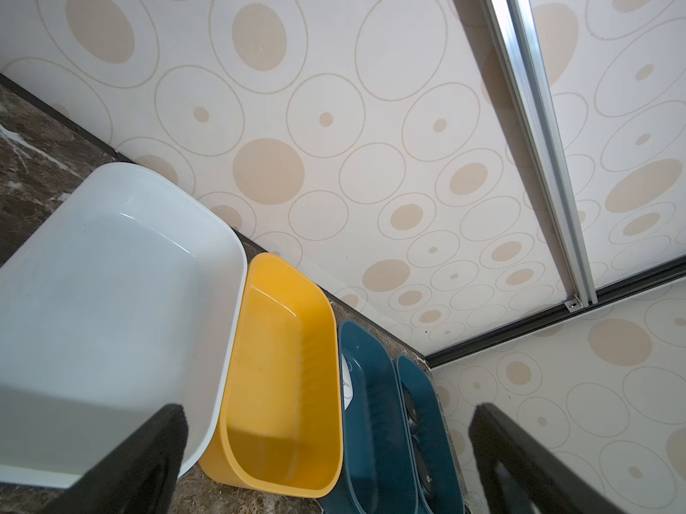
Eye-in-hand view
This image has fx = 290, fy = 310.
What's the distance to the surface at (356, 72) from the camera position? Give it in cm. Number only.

34.7

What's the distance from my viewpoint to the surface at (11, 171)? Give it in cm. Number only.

24.0

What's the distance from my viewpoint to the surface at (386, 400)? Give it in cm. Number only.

50.7

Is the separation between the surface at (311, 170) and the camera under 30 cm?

No.

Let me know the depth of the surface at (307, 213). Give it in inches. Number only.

19.2

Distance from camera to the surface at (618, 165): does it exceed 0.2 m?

Yes.

